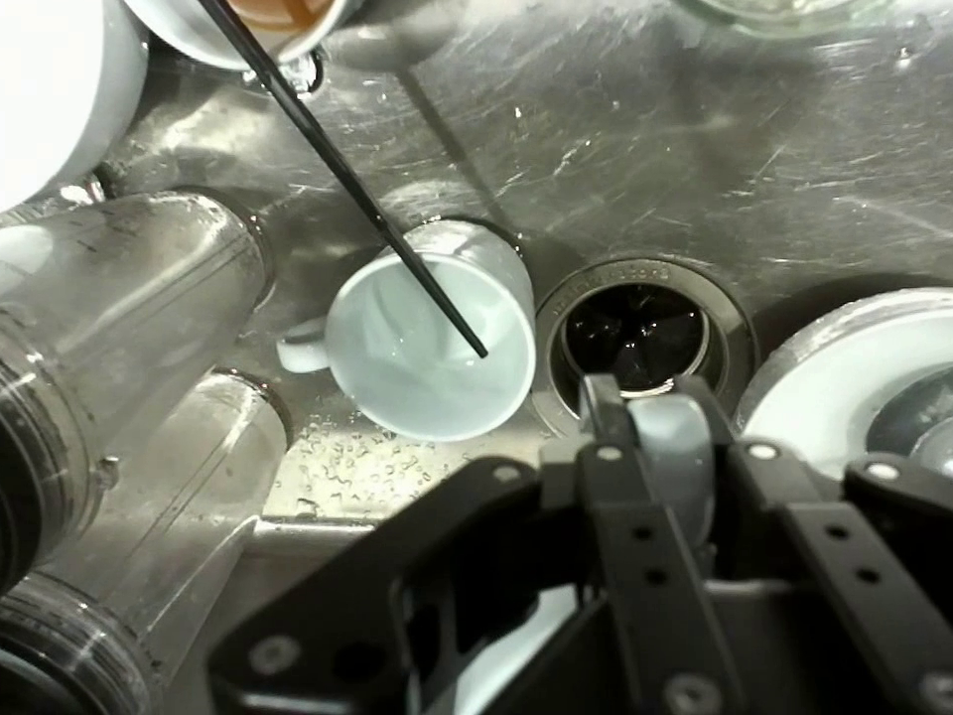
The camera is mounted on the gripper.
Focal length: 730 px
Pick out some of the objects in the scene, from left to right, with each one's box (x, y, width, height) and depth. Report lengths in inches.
1. white mug: [277, 220, 258, 222]; 12.3 in
2. metal sink drain: [532, 258, 225, 176]; 14.9 in

